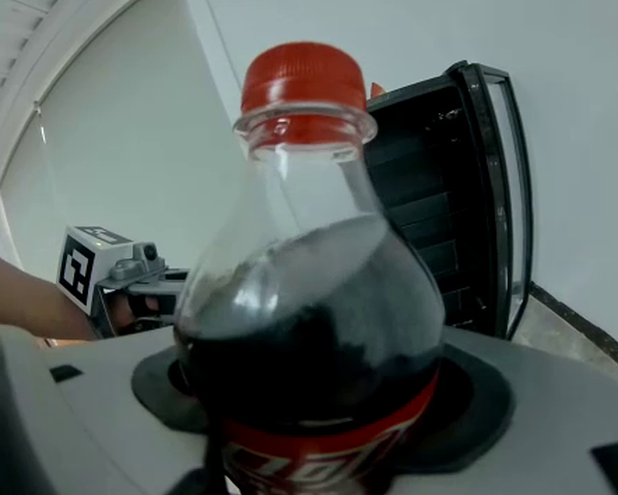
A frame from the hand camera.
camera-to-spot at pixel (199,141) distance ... 35 in.
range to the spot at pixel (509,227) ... 17 in.
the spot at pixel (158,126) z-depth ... 34 in.
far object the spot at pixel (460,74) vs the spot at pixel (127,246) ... The spot at pixel (460,74).
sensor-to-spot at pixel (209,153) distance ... 35 in.
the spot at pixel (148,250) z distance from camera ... 9 in.
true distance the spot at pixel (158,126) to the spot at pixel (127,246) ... 42 in.
